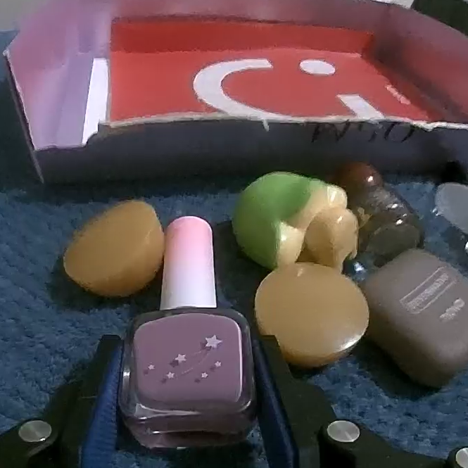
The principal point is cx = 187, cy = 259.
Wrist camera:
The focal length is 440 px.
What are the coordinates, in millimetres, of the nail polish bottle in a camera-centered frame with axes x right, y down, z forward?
(1, 36, 106)
